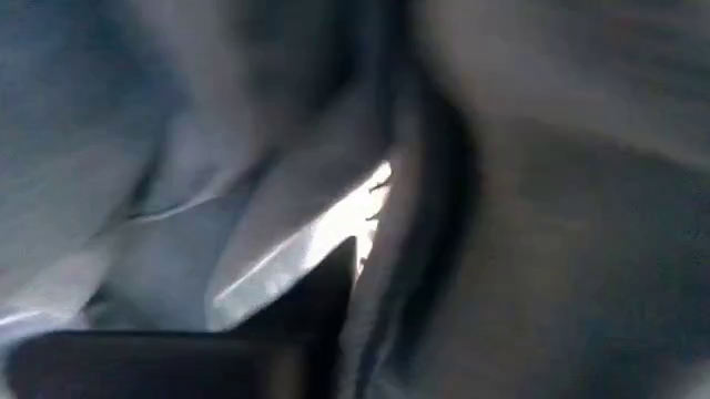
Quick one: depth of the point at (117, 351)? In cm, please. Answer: roughly 3.4 centimetres
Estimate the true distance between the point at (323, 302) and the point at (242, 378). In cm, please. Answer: roughly 3.1 centimetres
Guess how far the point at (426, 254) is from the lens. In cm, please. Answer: roughly 8.3 centimetres
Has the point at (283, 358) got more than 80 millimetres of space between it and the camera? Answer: no
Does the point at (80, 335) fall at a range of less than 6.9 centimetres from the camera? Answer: yes
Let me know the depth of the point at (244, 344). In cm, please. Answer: roughly 3.4 centimetres
